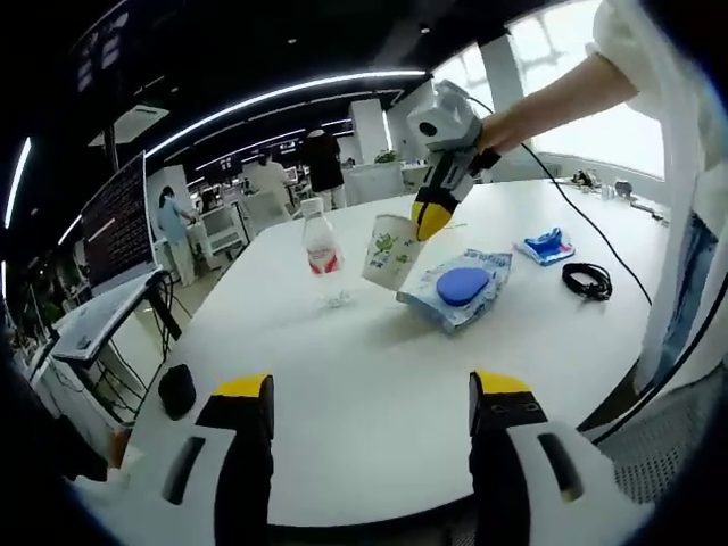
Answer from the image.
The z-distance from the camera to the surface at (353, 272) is 0.504 m.
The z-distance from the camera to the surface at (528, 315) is 0.281 m.
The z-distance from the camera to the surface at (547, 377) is 0.188 m.
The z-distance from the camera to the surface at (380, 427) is 0.193 m.
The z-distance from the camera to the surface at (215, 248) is 2.522 m.
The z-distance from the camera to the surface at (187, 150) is 4.101 m.
